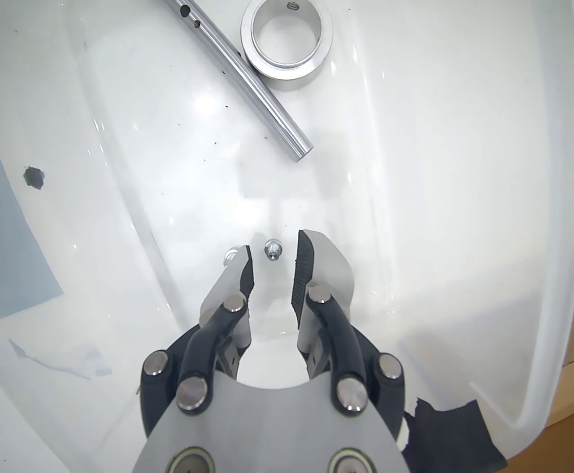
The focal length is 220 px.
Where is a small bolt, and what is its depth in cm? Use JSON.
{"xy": [271, 249], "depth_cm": 15.8}
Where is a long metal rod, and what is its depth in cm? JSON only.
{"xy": [250, 86], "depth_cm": 12.9}
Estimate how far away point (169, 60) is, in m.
0.13
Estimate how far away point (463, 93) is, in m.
0.14
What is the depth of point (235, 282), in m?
0.10
